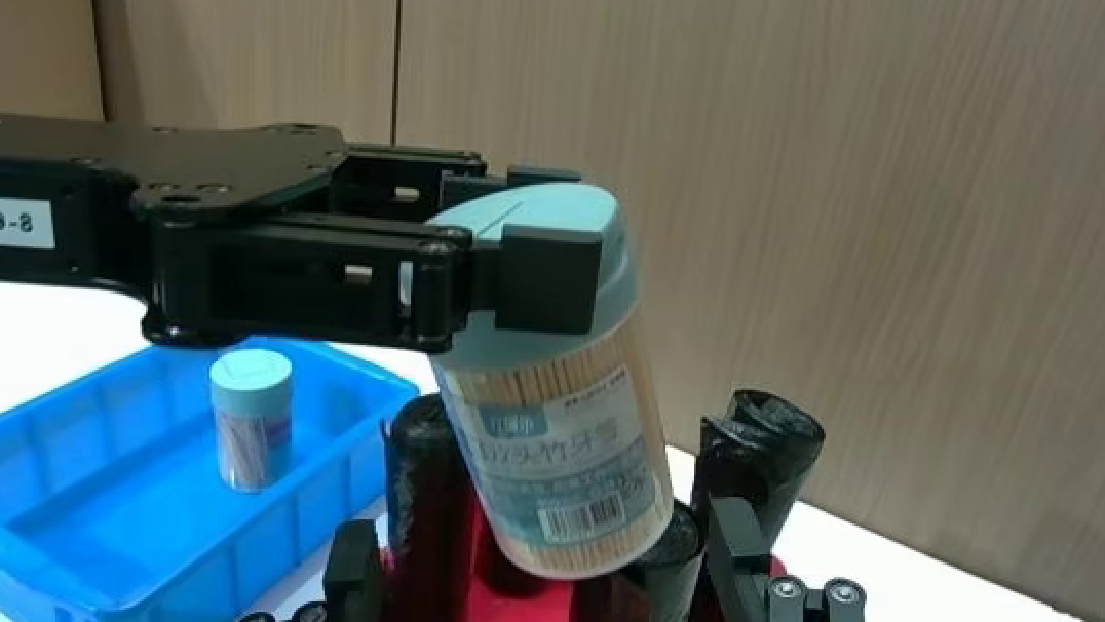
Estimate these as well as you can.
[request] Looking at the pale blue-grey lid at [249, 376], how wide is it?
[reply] 0.046 m.
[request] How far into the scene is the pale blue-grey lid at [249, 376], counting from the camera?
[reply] 0.502 m.
